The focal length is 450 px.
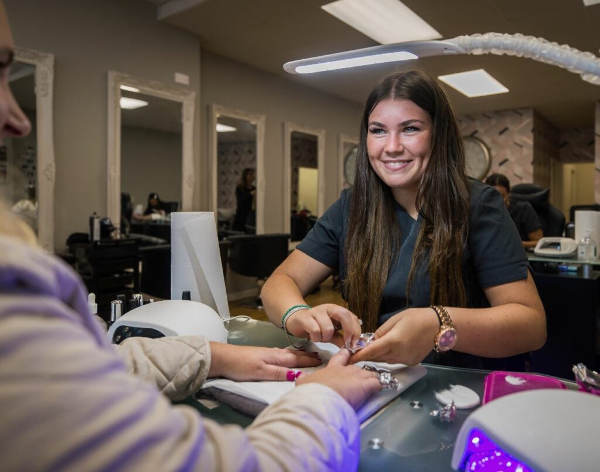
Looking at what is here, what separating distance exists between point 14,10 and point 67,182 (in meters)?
1.34

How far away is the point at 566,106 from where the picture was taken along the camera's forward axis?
26.6 feet

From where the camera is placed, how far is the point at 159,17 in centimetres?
441

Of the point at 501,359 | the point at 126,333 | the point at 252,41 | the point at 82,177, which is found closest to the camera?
the point at 126,333

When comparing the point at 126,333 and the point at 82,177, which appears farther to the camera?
the point at 82,177

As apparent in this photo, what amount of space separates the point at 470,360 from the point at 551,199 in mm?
10745

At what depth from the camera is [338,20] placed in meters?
4.42

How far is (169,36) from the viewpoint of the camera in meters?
4.59

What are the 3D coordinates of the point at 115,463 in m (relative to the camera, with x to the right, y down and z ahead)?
(-0.13, 0.16, 0.33)

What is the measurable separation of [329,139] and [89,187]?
4.34m

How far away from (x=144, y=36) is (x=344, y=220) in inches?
148

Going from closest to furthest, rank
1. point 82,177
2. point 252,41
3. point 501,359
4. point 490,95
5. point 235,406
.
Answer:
point 235,406 < point 501,359 < point 82,177 < point 252,41 < point 490,95

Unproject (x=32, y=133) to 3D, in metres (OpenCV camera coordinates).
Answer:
(-2.06, -0.78, 3.49)

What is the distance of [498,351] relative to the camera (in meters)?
1.11

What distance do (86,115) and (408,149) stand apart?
350 cm

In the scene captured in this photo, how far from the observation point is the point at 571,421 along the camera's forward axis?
529mm

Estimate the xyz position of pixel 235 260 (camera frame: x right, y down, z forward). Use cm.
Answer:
(-76, 28, 530)

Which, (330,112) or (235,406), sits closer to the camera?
(235,406)

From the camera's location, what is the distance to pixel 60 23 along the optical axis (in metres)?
3.75

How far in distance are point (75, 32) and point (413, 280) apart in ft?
12.6

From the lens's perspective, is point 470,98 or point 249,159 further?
point 470,98

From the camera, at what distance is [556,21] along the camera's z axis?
4426mm

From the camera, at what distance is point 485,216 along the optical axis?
1319 millimetres
